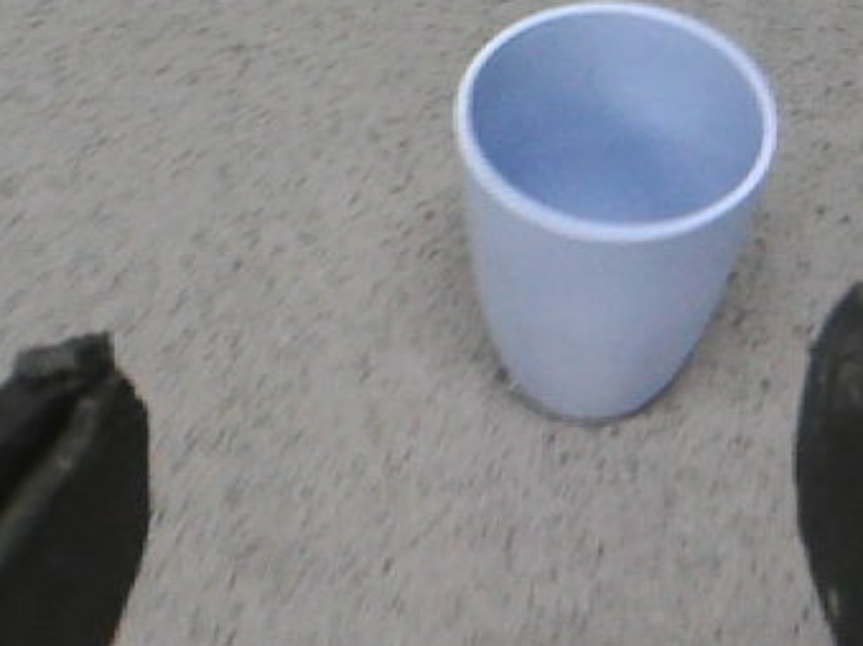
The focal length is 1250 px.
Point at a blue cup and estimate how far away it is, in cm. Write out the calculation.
Pixel: (617, 128)
Edge pixels: (616, 3), (616, 415)
Span in the image = 415 - 3 = 412 px
Physical span ≈ 11.8 cm
Depth = focal length · physical span / span in the image = 1250 · 11.8 / 412 = 35.8 cm
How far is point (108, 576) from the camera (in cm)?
10.1
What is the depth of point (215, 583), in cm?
33.4
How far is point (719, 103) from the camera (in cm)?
32.9
